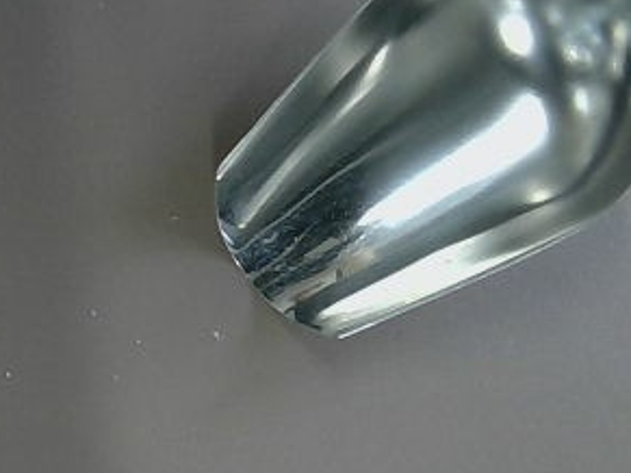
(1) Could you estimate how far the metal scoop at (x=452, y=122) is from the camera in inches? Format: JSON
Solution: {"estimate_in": 13.0}
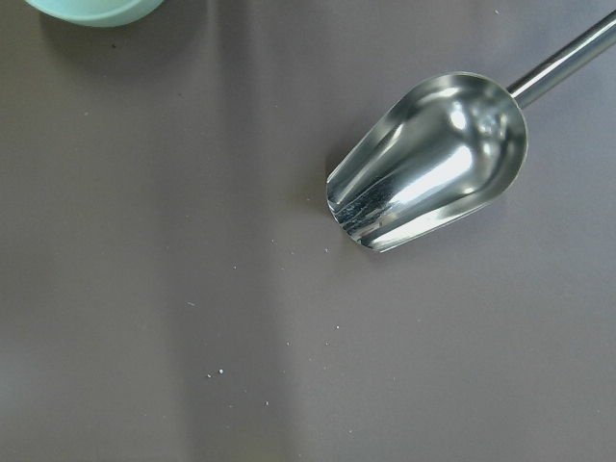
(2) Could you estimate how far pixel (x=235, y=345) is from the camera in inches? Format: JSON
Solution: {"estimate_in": 14.2}
